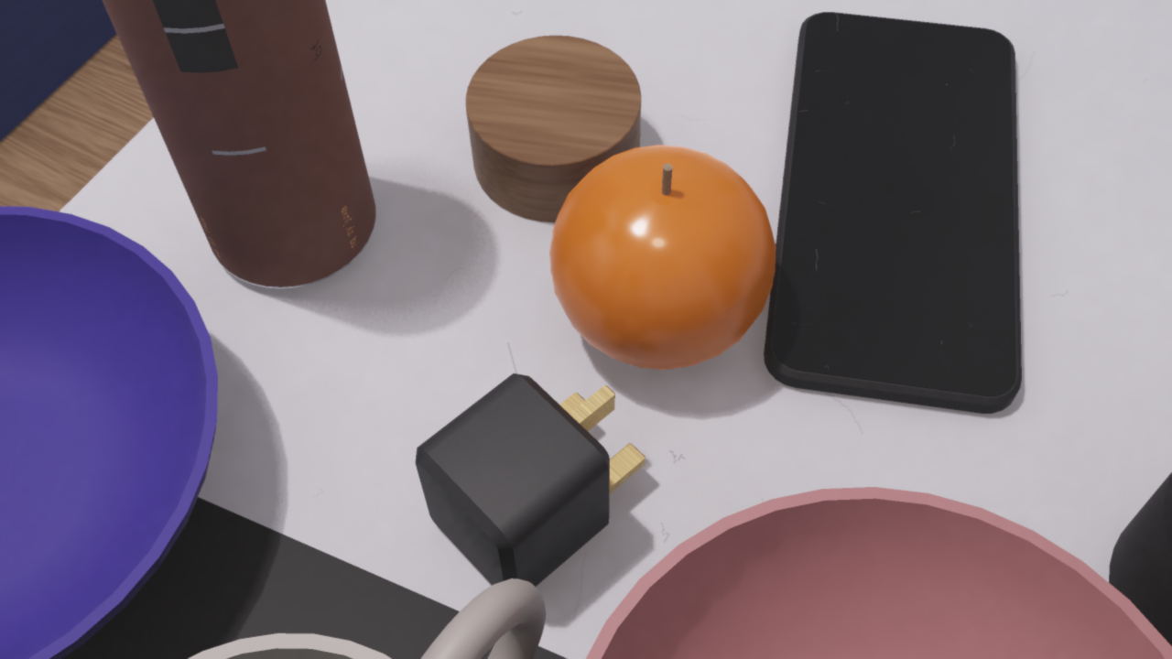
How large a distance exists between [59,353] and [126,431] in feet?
0.114

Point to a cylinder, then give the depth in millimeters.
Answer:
(548, 120), 391 millimeters

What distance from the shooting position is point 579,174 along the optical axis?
387 mm

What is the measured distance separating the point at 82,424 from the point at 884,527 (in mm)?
224

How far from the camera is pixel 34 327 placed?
1.224 feet

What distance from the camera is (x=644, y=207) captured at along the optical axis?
334 mm

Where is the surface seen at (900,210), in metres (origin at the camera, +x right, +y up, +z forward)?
(0.098, 0.037, 0.396)

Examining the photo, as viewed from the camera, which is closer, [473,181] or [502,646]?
[502,646]

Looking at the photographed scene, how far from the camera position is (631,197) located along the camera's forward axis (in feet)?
1.105

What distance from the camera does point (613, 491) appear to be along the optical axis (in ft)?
1.161

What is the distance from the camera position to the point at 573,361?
377 mm

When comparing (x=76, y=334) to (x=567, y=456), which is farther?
(x=76, y=334)

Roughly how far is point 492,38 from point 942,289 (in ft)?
0.598

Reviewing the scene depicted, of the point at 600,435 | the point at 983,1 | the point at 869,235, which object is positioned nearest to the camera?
the point at 600,435

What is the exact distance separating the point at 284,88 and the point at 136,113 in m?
1.175

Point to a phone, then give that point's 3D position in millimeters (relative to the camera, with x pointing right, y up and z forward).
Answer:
(899, 216), at (98, 35, 395)

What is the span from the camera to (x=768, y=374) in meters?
0.374

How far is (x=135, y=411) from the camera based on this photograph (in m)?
0.360

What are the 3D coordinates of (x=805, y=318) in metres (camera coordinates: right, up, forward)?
(0.065, 0.003, 0.375)
